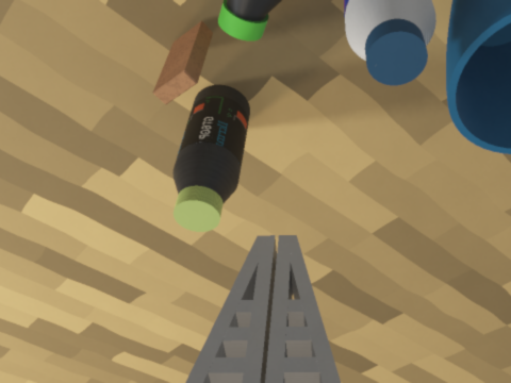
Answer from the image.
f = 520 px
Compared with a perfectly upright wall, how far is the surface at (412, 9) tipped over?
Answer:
27°
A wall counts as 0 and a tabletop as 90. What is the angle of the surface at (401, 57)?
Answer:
90°
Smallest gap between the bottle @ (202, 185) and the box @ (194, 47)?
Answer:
3.1cm
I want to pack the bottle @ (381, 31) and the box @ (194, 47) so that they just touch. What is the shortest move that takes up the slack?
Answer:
9.8cm
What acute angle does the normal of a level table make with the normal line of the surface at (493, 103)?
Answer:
80°
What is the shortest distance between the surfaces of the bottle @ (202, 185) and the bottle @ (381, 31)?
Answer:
11.3cm
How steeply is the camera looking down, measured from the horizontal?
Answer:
45°
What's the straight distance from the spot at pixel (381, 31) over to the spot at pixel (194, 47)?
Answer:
14.1cm
